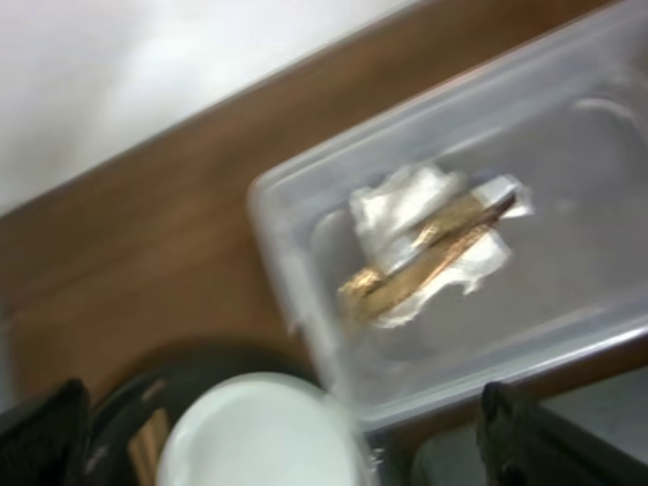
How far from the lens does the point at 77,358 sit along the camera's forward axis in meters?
0.429

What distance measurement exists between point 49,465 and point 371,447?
0.322 meters

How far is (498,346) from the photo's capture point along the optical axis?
14.24 inches

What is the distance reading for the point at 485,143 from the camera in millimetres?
392

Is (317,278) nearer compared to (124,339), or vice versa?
(317,278)

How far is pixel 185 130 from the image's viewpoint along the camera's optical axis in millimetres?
456

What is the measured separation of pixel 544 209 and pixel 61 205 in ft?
1.591

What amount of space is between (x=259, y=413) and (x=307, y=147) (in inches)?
9.85

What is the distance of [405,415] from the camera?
1.166ft

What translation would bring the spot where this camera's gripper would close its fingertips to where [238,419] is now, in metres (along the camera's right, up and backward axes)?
(-0.067, -0.122, -0.289)

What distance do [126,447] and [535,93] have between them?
0.478 metres

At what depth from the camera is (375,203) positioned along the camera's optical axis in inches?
14.69

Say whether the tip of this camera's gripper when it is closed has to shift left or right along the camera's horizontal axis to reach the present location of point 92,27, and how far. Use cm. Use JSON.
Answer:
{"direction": "left", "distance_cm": 16.3}

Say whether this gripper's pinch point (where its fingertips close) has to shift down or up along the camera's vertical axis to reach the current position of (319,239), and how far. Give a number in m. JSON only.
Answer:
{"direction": "up", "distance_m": 0.038}

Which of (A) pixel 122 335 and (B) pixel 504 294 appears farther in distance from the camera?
(A) pixel 122 335

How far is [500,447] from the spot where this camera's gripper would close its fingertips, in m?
0.044

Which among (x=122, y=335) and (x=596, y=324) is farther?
(x=122, y=335)

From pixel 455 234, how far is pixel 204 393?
0.259m

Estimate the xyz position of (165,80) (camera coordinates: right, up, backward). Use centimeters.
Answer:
(-14.7, 15.0, -39.0)

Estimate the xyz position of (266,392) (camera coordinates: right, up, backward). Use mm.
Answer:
(-51, -131, -383)

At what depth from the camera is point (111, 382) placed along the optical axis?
41.7 cm

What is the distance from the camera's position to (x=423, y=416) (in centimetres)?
36.5

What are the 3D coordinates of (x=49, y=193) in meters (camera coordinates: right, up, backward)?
(-0.316, 0.057, -0.473)

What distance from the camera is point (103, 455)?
40.0 cm

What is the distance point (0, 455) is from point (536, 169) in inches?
15.81
